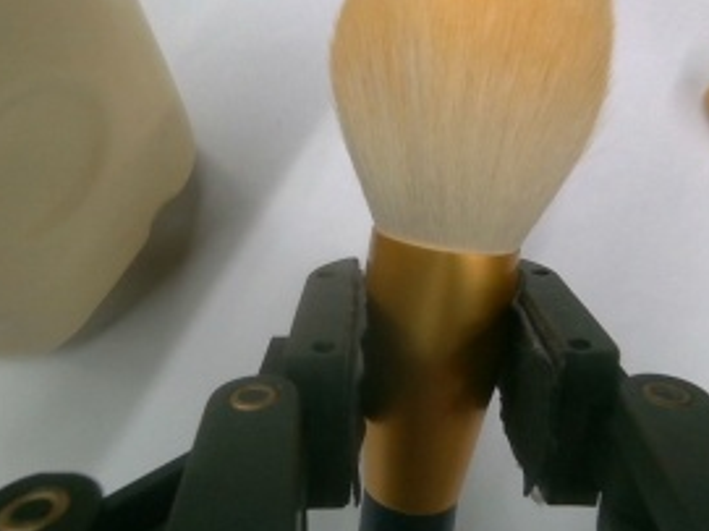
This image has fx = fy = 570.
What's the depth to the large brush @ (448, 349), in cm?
8.1 cm
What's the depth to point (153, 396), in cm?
15.2 cm
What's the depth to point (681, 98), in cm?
18.3 cm
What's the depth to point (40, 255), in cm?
11.8 cm
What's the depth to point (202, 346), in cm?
15.5 cm
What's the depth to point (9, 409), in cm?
14.9 cm
